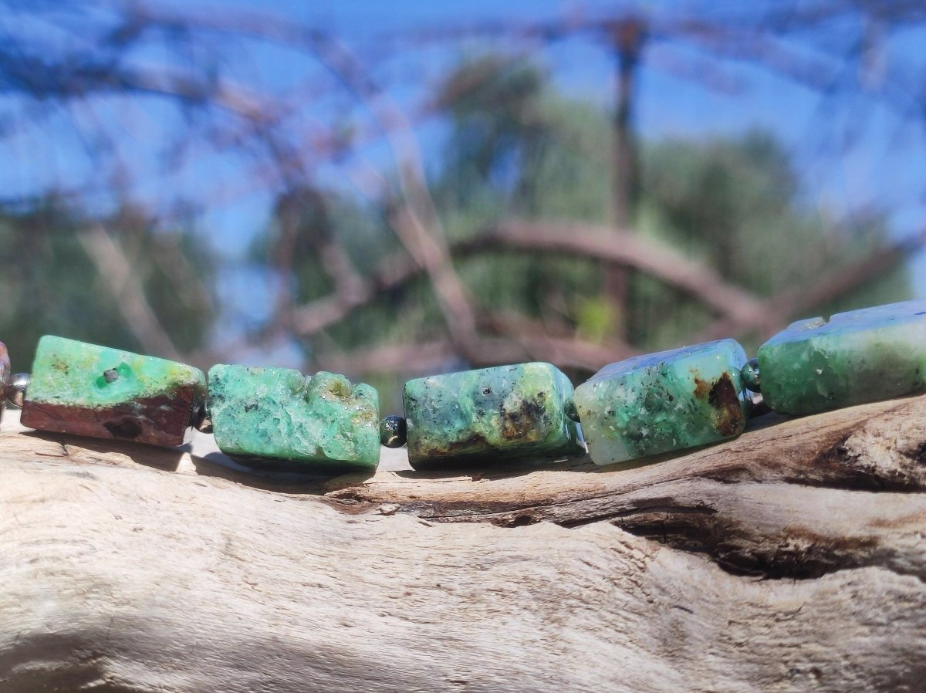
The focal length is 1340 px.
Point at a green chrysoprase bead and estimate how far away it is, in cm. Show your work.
Pixel: (111, 393)
Edge pixels: (29, 383), (200, 404)
Apparent size = sqrt((200 - 29)**2 + (404 - 383)**2) = 172 px
Real size ~ 1.5 cm
Depth = focal length * real size / apparent size = 1340 * 1.5 / 172 = 11.7 cm
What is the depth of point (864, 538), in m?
0.105
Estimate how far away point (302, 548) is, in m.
0.112
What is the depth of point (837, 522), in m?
0.106
